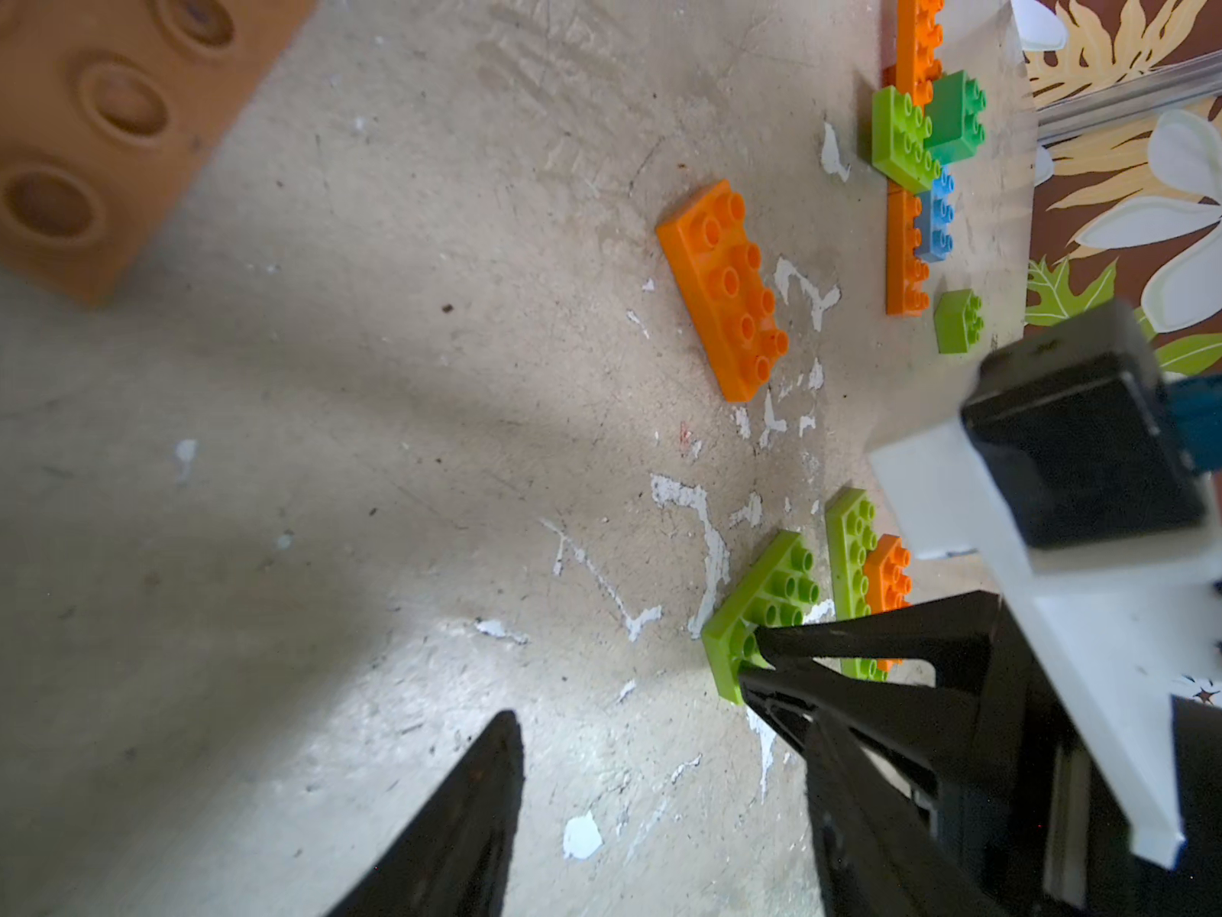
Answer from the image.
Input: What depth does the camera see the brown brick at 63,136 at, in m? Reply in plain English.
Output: The brown brick at 63,136 appears at a camera distance of 0.066 m.
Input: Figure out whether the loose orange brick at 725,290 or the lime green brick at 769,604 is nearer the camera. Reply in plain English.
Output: Of the two, the lime green brick at 769,604 and the loose orange brick at 725,290, the one nearest the camera is the loose orange brick.
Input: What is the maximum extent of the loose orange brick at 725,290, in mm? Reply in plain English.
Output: From one end to the other, the loose orange brick at 725,290 is roughly 63 mm.
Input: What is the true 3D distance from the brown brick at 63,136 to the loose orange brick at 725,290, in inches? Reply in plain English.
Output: The brown brick at 63,136 and the loose orange brick at 725,290 are 5.4 in apart.
